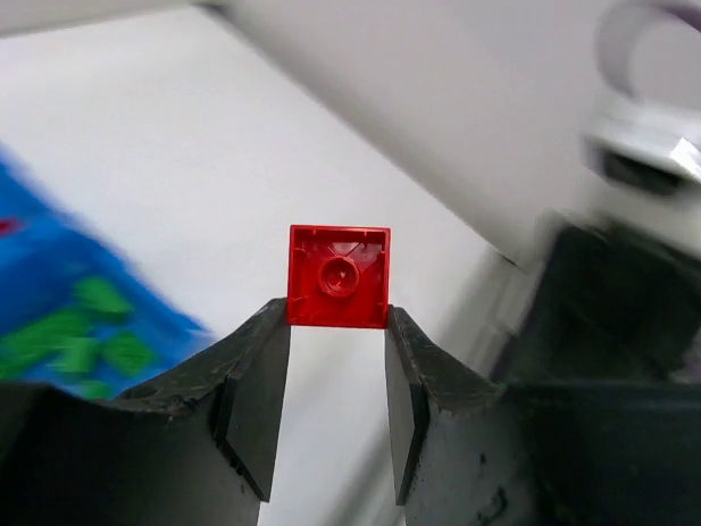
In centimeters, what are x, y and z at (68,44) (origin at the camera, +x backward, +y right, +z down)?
(-61.4, -38.9, -30.1)

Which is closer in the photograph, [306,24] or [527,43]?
[527,43]

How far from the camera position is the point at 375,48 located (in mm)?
748

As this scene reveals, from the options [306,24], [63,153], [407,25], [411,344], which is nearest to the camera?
[411,344]

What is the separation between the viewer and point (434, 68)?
27.80 inches

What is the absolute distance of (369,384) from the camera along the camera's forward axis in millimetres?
508

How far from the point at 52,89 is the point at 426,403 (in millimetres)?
671

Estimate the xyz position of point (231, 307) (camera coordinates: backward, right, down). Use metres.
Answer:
(-0.494, -0.132, 0.049)

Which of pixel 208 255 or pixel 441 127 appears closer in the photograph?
pixel 208 255

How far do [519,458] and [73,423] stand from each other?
39 mm

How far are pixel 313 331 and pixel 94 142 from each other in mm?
351

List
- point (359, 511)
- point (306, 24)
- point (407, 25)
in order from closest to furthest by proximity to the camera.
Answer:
point (359, 511), point (407, 25), point (306, 24)

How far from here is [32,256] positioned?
12.96 inches

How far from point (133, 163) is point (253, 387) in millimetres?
538

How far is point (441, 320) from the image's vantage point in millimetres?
604

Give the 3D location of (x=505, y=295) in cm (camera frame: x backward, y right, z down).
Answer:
(-68.6, 23.9, 5.1)

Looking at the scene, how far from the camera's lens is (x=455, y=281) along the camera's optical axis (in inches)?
25.93

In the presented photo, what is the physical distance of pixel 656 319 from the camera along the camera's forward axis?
7.91 inches

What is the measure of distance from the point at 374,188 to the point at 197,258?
1.015 feet

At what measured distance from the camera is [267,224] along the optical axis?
22.76 inches

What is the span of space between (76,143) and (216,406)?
57.6 cm

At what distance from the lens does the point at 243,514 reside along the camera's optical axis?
0.087 m

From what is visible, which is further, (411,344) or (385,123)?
(385,123)
